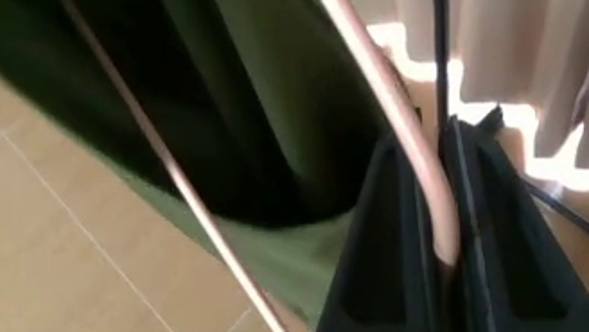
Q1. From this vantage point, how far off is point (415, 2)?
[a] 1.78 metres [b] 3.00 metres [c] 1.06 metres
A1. [c]

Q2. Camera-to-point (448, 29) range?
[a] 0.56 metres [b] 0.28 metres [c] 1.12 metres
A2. [c]

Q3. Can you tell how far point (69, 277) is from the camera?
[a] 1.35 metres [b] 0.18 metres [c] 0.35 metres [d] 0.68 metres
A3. [a]

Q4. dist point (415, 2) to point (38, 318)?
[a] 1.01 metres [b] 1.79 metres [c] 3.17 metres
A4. [a]

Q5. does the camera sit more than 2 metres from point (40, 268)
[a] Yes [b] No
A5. [b]

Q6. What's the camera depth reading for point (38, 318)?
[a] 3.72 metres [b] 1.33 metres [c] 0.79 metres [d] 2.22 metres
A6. [b]

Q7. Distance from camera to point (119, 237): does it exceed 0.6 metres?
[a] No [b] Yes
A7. [b]

